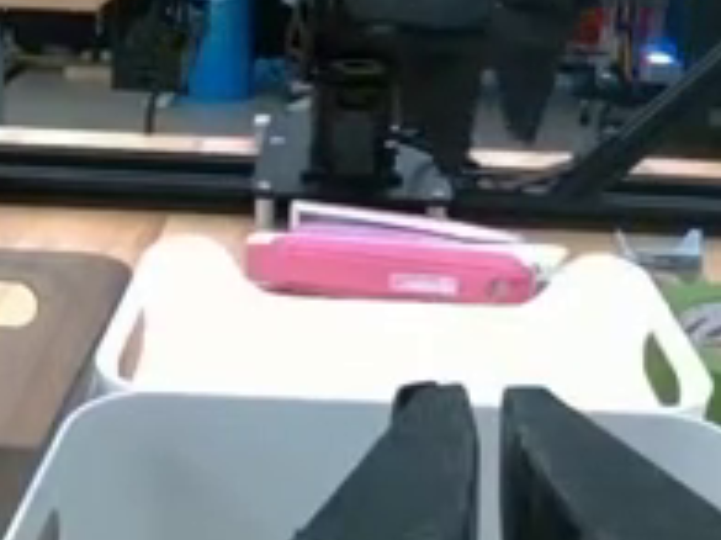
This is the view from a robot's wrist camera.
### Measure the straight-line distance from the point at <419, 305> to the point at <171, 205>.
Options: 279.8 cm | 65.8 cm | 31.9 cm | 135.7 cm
31.9 cm

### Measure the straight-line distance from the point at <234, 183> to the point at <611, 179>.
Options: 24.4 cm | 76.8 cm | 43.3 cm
24.4 cm

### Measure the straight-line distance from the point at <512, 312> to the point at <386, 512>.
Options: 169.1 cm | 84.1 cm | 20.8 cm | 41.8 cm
41.8 cm

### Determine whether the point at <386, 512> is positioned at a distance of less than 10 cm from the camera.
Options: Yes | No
Yes

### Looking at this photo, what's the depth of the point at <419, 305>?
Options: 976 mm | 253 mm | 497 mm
497 mm

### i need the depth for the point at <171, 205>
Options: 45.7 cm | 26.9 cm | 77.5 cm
77.5 cm

